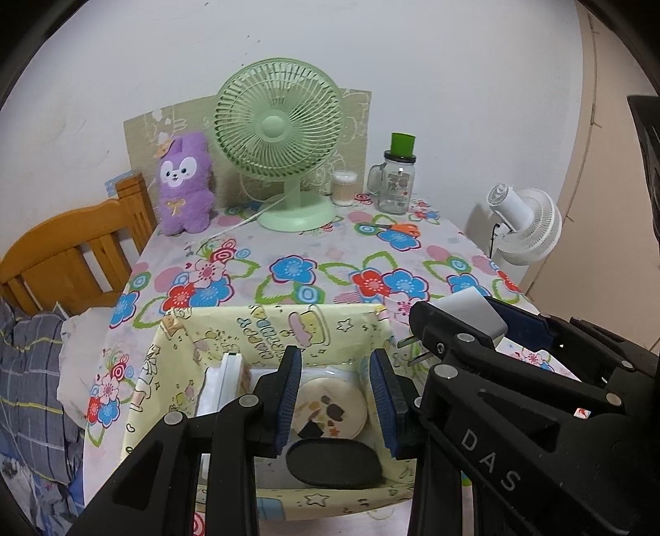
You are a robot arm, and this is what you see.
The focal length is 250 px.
How far off is the black oval case @ (334, 461) from the white carton @ (225, 383)?
Roughly 4.5 inches
How far off is the surface at (156, 209) from the purple plush @ (185, 181)?
Roughly 6.9 inches
How far off is the surface at (420, 316) from the swab tub @ (344, 188)?
Roughly 19.8 inches
How far off is the green cap @ (403, 145) from the round beige tin @ (330, 407)?
Roughly 19.8 inches
How far off is the green desk fan @ (280, 136) from the yellow cartoon-print fabric box @ (264, 325)?
Roughly 11.1 inches
How far off is the surface at (357, 492) from the surface at (214, 190)?
Roughly 25.1 inches
